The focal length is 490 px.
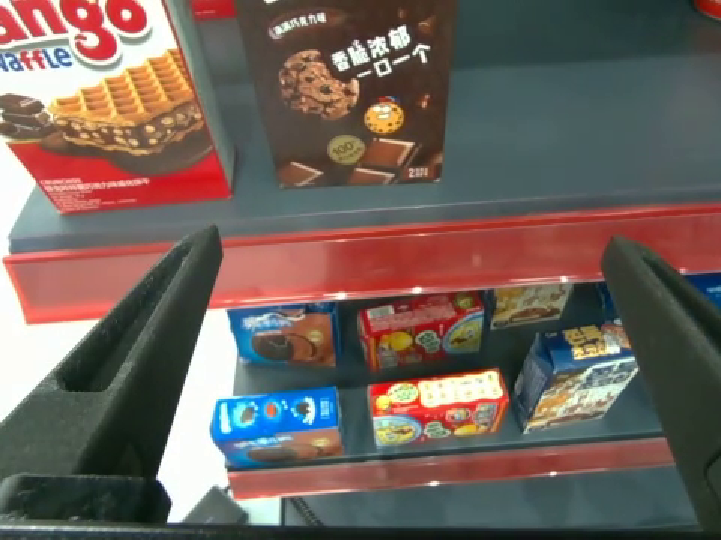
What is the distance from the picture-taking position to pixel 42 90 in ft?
0.654

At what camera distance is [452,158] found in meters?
0.256

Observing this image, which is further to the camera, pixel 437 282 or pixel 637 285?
pixel 437 282

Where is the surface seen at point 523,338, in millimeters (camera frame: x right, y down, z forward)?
(198, 83, 593)

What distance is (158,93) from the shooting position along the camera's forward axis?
8.05 inches

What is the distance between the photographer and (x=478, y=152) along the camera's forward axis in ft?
0.848

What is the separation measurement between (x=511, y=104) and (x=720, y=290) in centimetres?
36.9

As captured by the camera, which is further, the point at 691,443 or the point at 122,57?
the point at 122,57

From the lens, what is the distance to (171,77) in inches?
7.87

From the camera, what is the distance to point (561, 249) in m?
0.242

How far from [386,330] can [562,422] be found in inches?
8.39

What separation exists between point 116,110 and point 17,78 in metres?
0.036

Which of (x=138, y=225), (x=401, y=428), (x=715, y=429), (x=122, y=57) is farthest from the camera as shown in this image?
(x=401, y=428)

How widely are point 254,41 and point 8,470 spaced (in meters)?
0.166

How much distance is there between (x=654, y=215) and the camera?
23.4 centimetres

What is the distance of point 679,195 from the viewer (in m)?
0.235

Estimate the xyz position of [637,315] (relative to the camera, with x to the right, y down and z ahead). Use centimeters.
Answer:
(6.2, 1.0, 10.8)

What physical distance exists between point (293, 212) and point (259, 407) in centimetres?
29.7

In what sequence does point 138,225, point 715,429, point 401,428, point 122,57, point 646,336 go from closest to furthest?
point 715,429, point 646,336, point 122,57, point 138,225, point 401,428

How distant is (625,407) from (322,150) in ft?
1.588

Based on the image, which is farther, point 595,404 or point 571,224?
point 595,404

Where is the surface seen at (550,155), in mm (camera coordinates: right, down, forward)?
(99, -60, 254)

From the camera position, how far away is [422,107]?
21.1 cm
